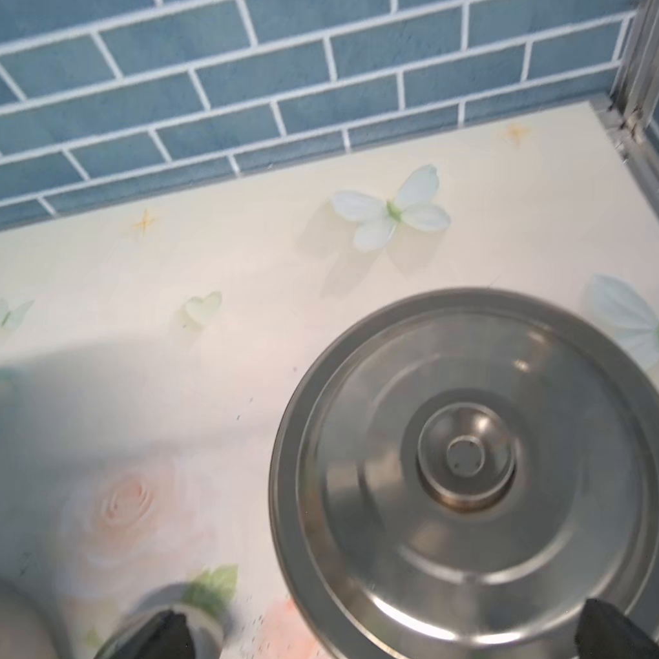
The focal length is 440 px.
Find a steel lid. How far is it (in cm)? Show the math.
Pixel: (484, 478)
Endpoints: (322, 640), (638, 368)
Size in the image = √((638 − 322)² + (640 − 368)²) = 417 px
Actual size ≈ 26.6 cm
Distance from the camera = focal length × actual size ÷ size in the image = 440 × 26.6 ÷ 417 = 28.1 cm
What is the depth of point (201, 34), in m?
0.365
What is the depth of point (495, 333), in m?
0.331
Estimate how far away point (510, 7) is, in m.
0.361
